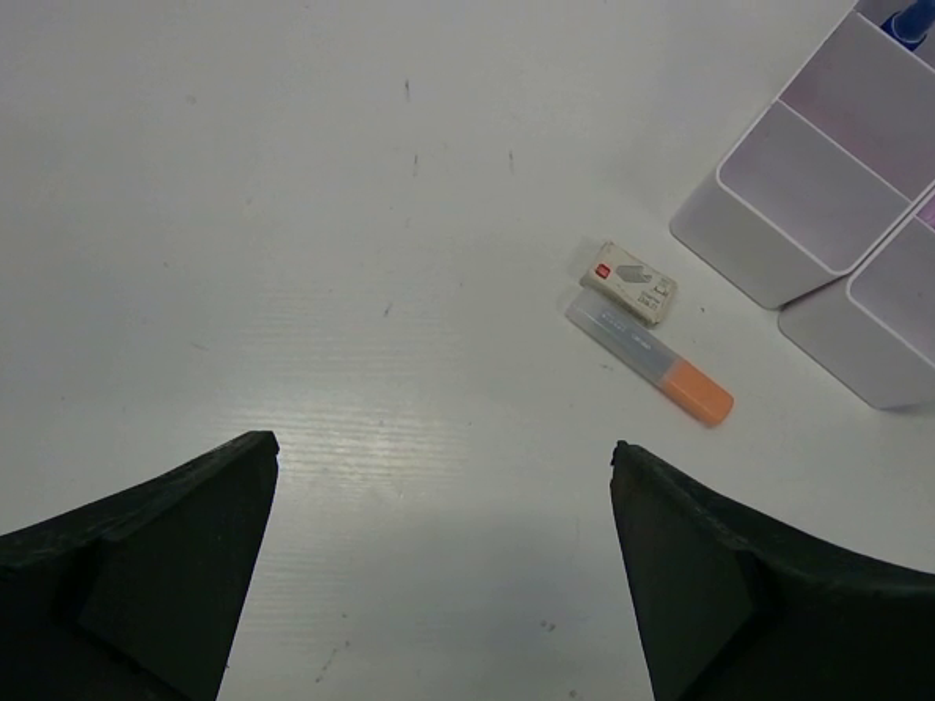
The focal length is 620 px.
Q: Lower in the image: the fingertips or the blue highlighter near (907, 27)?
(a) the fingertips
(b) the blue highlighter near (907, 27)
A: a
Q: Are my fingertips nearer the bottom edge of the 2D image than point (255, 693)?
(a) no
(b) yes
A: a
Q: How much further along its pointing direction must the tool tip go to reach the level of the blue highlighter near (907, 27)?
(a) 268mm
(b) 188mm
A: a
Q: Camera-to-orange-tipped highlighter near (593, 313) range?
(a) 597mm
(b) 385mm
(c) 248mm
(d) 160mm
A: b
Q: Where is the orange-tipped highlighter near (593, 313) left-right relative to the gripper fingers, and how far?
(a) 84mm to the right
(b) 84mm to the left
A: a
